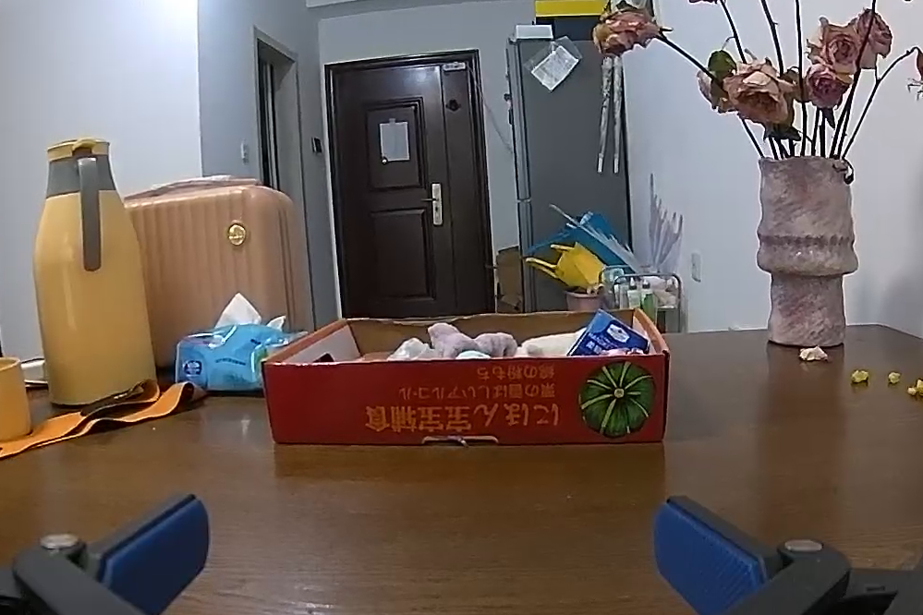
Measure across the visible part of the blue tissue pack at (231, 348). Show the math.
Actual size ≈ 10.9 cm
Opposite edges: (203, 390), (256, 312)
Apparent size = √((256 − 203)² + (390 − 312)²) = 94 px
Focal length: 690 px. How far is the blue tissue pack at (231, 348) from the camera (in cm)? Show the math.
Distance from the camera = focal length × actual size ÷ apparent size = 690 × 10.9 ÷ 94 = 80.0 cm
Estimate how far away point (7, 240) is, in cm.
312.6
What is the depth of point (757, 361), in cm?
74.2
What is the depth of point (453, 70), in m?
4.907
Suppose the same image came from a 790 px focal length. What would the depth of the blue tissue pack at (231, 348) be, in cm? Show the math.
Distance from the camera = focal length × actual size ÷ apparent size = 790 × 10.9 ÷ 94 = 91.6 cm
